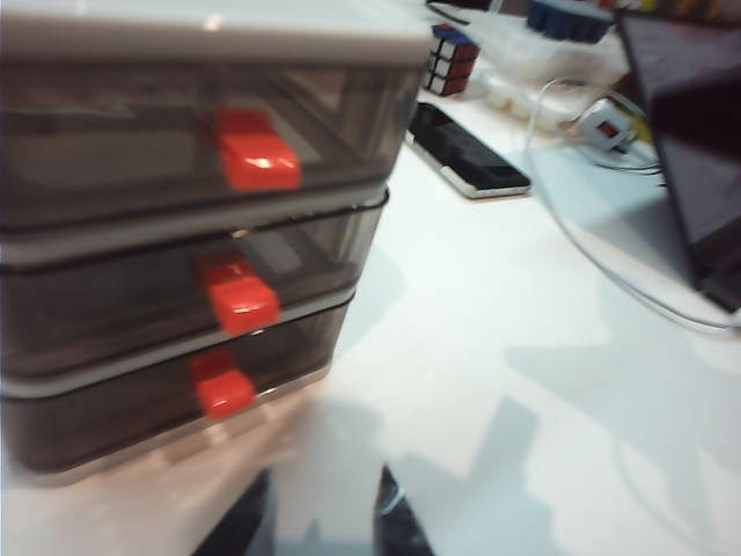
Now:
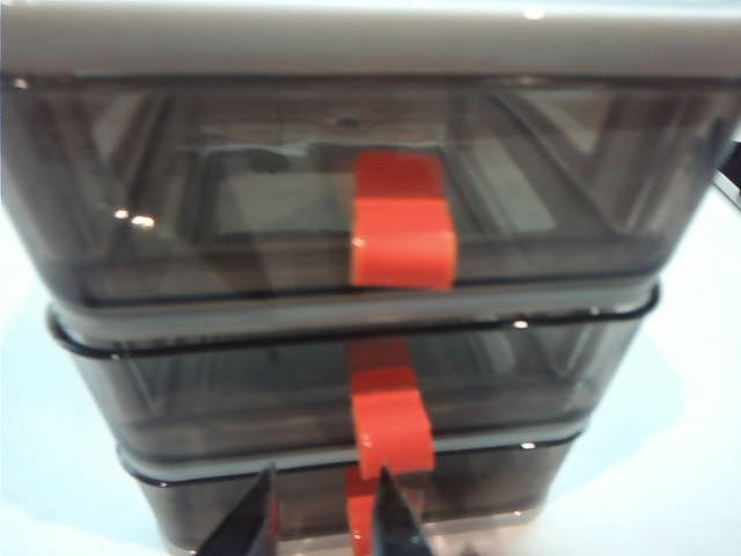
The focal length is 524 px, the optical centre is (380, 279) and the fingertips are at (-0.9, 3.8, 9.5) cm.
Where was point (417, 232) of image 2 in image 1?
[272, 155]
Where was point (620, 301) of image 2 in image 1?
[368, 198]
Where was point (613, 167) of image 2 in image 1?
[352, 117]
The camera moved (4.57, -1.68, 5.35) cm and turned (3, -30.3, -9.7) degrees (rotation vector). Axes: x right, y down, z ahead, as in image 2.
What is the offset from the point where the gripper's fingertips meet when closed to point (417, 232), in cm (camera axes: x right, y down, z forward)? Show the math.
Match in image 1: (272, 155)
Lens distortion: small
With the camera's turn undone = (272, 155) rotated by (-3, 30.3, 9.7) degrees = (577, 187)
Parallax in x = 577 − 417 = 160 px
Pixels from centre = 577 − 380 = 197 px
Depth = (focal length × move right − pixels from centre × move ahead) ÷ parallax = (524 × 4.57 − 197 × 5.35) ÷ 160 = (2394.68 − 1053.95) ÷ 160 = 1340.73 ÷ 160 = 8.4 cm
Right of the camera = (x − centre x) × depth ÷ focal length = (417 − 380) × 8.4 ÷ 524 = 0.6 cm
Down from the camera = (y − centre y) × depth ÷ focal length = (232 − 279) × 8.4 ÷ 524 = -0.8 cm
Offset = (right, down, depth) − fingertips = (0.6, -0.8, 8.4) − (-0.9, 3.8, 9.5) = (1.5, -4.6, -1.1) cm
Between the fingers? no
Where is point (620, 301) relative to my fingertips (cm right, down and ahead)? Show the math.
Match in image 1: (368, 198)
Lens distortion: small
With the camera's turn undone = (368, 198) rotated by (-3, 30.3, 9.7) degrees = (682, 242)
Parallax in x = 682 − 620 = 62 px
Pixels from centre = 682 − 380 = 302 px
Depth = (focal length × move right − pixels from centre × move ahead) ÷ parallax = (524 × 4.57 − 302 × 5.35) ÷ 62 = (2394.68 − 1615.7) ÷ 62 = 778.98 ÷ 62 = 12.6 cm
Right of the camera = (x − centre x) × depth ÷ focal length = (620 − 380) × 12.6 ÷ 524 = 5.8 cm
Down from the camera = (y − centre y) × depth ÷ focal length = (301 − 279) × 12.6 ÷ 524 = 0.5 cm
Offset = (right, down, depth) − fingertips = (5.8, 0.5, 12.6) − (-0.9, 3.8, 9.5) = (6.7, -3.3, 3.1) cm
Between the fingers? no
